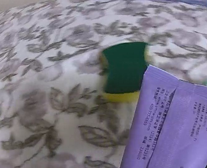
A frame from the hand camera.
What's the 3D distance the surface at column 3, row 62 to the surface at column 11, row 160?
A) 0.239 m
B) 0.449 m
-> A
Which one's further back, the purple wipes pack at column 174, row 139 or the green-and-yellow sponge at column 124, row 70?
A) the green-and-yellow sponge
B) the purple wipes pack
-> A
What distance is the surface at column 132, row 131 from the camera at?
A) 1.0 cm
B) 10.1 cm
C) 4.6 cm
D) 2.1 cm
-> B
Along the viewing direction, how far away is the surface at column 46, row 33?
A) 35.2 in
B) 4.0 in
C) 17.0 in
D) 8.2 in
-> C
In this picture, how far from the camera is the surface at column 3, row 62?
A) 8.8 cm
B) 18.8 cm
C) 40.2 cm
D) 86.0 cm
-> C
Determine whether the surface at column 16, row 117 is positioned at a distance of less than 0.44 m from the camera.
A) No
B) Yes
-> B
